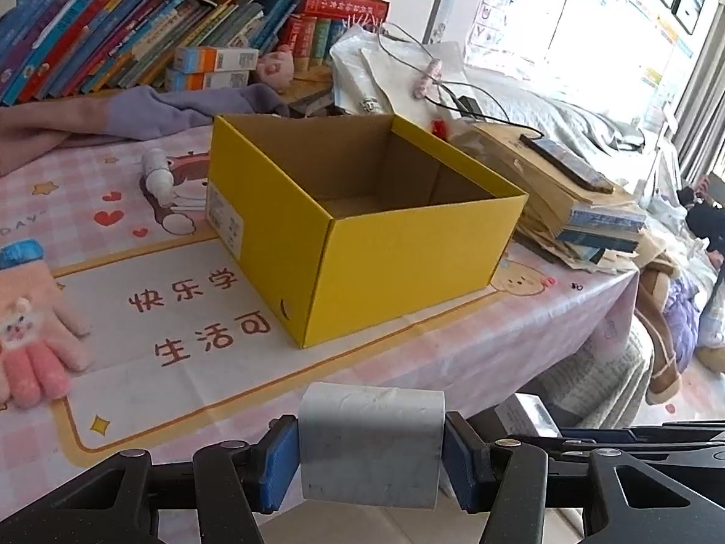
Is the glove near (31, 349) neither right of the centre nor in the exact middle of the photo? -> yes
Is the glove lost if only the right half of the frame is kept? -> yes
